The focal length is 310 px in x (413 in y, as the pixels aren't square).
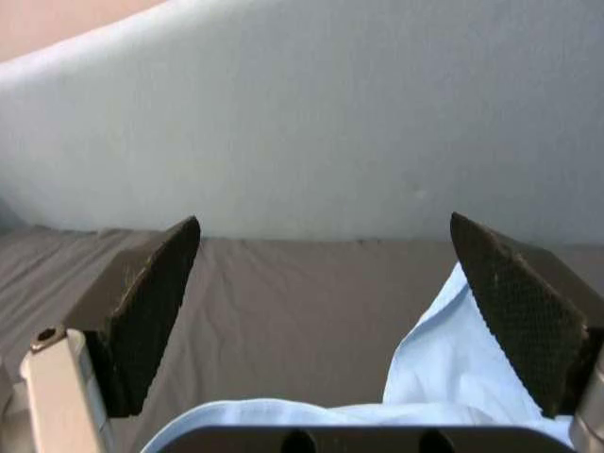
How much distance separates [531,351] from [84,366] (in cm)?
11.1

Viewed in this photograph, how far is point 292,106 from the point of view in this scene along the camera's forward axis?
1.744 feet

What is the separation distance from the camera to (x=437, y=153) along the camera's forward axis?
1.579 ft

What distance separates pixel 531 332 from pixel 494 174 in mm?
458

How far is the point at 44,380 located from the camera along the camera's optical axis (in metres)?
0.06

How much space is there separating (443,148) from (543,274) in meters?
0.44

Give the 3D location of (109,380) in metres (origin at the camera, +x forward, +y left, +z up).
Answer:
(0.073, 0.046, -0.027)

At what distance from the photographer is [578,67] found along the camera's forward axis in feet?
1.23

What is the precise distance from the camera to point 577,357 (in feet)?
0.23

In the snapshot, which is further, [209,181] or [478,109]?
[209,181]

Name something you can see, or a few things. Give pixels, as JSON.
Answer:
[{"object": "shirt", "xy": [453, 377]}]

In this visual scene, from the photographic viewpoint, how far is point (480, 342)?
0.964 ft

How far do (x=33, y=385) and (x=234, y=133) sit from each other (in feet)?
1.85

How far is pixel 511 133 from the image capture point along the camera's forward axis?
432mm

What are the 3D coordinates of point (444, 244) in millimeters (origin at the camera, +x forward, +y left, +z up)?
(527, -250, -21)

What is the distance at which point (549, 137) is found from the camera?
0.42 meters

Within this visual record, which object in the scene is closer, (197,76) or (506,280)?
(506,280)

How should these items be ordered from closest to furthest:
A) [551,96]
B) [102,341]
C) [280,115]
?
1. [102,341]
2. [551,96]
3. [280,115]
